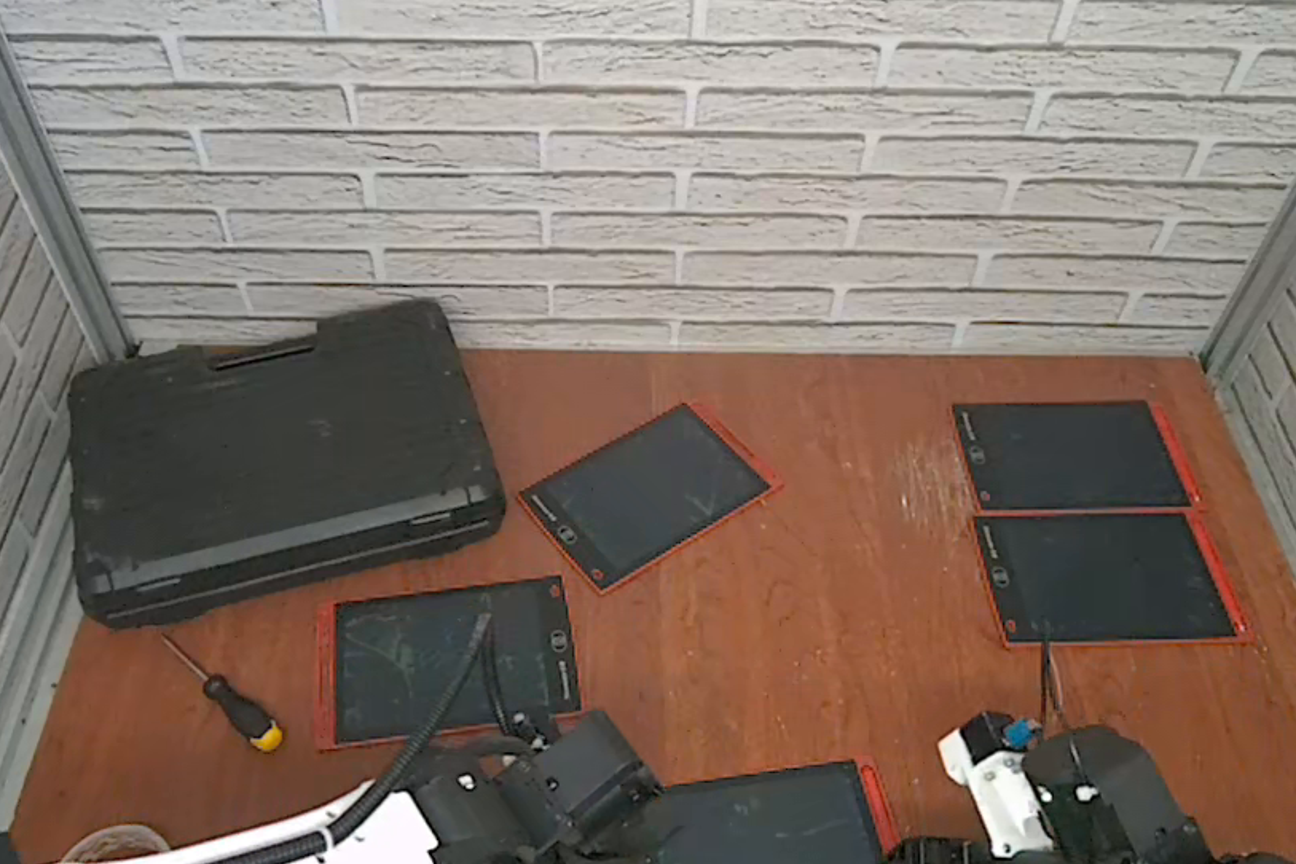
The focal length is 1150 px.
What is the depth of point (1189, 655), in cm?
101.2
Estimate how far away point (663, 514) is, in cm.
109.4
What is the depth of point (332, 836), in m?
0.521
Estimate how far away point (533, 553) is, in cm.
107.0
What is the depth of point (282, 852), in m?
0.517
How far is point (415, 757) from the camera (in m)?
0.577
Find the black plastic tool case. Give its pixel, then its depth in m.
(340, 451), 1.057 m
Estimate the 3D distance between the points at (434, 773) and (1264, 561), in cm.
84.5
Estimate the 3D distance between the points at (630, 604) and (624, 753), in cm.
40.3
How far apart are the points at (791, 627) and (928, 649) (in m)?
0.121
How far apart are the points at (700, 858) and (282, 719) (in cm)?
36.1
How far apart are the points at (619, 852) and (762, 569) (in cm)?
38.6
